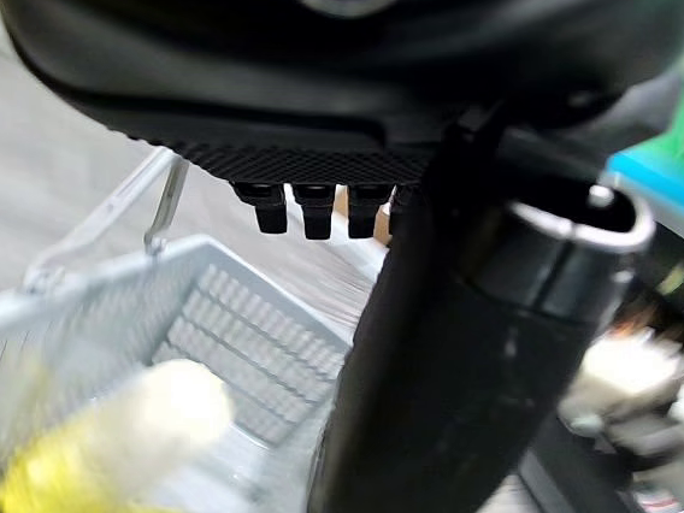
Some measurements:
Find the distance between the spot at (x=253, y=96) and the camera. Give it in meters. 0.057 meters
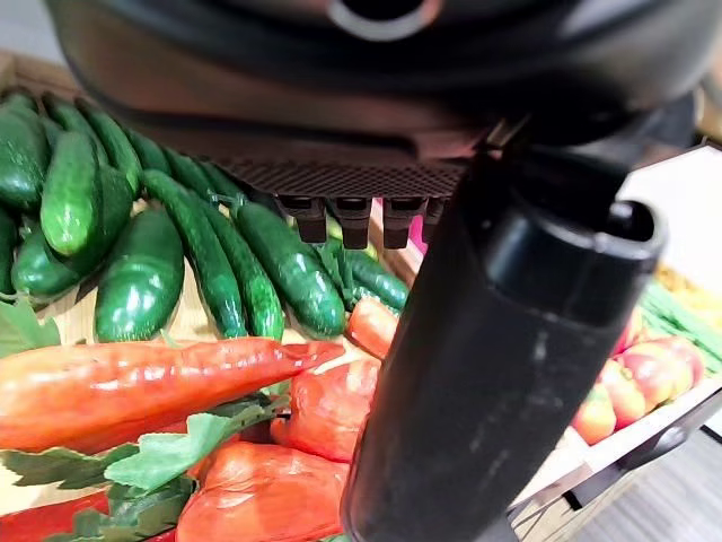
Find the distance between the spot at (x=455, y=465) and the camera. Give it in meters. 0.069 meters
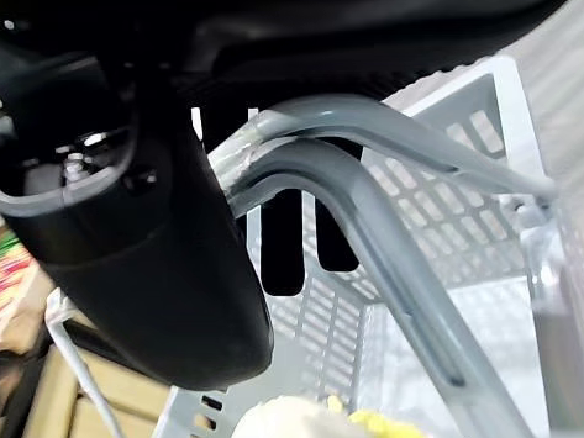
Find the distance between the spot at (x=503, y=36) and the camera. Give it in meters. 0.062 meters
